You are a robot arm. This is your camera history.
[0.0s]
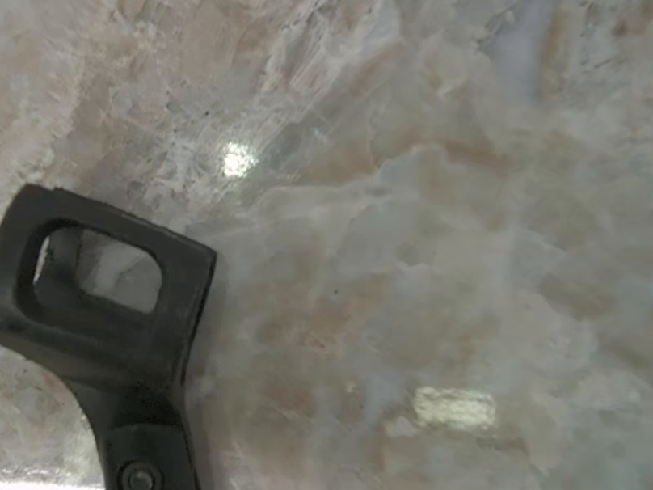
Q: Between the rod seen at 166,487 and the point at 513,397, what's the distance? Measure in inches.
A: 3.6 in.
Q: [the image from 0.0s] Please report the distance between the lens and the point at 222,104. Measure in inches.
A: 5.6 in.
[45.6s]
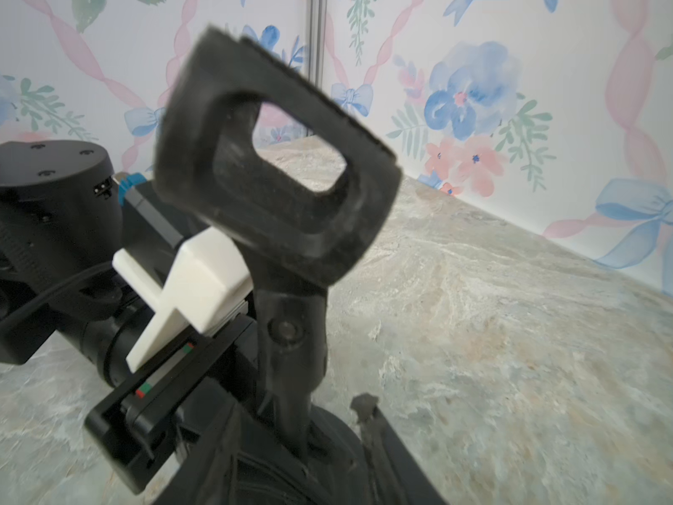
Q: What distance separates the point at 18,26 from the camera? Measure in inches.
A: 14.2 in.
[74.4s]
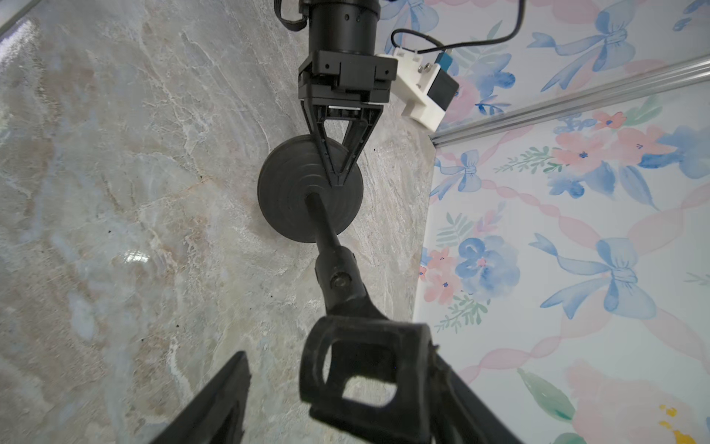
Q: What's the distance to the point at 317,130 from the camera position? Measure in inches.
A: 8.4 in.
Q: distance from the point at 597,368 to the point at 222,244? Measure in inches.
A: 25.3 in.
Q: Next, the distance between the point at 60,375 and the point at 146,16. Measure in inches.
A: 11.7 in.
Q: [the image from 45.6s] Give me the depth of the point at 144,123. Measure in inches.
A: 20.8 in.
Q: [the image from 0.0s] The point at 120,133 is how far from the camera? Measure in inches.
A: 5.5 in.
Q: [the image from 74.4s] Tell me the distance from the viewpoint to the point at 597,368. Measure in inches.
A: 17.1 in.
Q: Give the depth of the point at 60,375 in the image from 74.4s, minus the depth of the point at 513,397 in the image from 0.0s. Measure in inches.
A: 1.4 in.
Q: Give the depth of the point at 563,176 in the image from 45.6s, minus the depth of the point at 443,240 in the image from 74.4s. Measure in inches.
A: -9.5 in.
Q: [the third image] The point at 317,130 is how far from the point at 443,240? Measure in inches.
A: 23.2 in.
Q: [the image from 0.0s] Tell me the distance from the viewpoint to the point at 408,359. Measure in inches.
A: 5.9 in.
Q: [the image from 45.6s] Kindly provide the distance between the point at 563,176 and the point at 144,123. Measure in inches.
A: 28.9 in.
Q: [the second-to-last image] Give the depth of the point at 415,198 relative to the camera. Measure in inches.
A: 20.8 in.
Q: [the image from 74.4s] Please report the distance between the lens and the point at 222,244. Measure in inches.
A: 11.0 in.
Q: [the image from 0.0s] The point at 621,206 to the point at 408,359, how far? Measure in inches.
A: 2.4 in.
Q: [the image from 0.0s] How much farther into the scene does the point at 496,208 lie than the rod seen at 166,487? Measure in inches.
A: 1.2 in.
